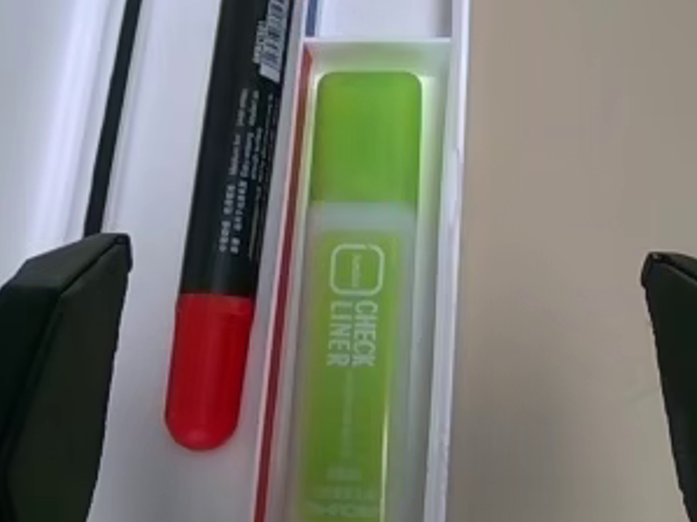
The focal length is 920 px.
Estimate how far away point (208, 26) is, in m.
0.24
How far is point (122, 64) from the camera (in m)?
0.23
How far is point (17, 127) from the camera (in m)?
0.21
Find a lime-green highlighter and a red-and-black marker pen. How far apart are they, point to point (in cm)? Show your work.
Lime-green highlighter: at (353, 315), depth ≈ 19.9 cm
Red-and-black marker pen: at (227, 199), depth ≈ 20.9 cm
Gap across the image ≈ 3.8 cm
Depth gap = 20.9 - 19.9 = 1.0 cm
Total distance = √(gap across the image² + depth gap²) = √(3.8² + 1.0²) = 3.9 cm
